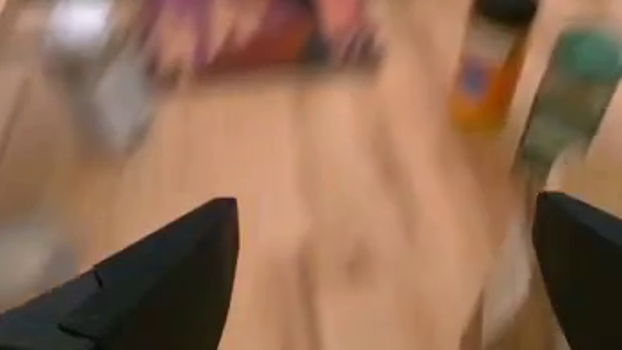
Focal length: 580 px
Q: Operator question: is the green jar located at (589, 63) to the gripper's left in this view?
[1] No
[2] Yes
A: 1
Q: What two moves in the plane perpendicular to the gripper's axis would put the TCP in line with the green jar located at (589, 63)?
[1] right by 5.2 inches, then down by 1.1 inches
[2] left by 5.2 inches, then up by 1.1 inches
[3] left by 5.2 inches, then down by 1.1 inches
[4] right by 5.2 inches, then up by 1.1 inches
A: 1
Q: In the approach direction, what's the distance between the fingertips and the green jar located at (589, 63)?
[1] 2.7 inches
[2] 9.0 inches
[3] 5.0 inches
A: 2
